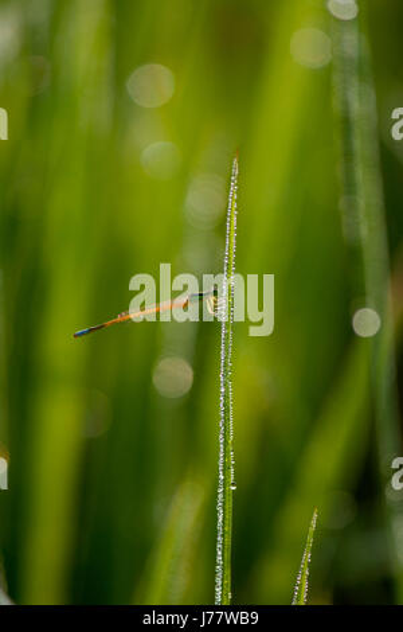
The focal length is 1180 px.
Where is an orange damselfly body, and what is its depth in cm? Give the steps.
Location: (157, 309)
Opposite edges: (74, 334), (216, 295)
Apparent size = √((216 − 74)² + (334 − 295)²) = 147 px
True size ≈ 2.5 cm
Depth = focal length × true size ÷ apparent size = 1180 × 2.5 ÷ 147 = 20.1 cm
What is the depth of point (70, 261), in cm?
21.5
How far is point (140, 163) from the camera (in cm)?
24.0
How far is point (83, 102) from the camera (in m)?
0.22
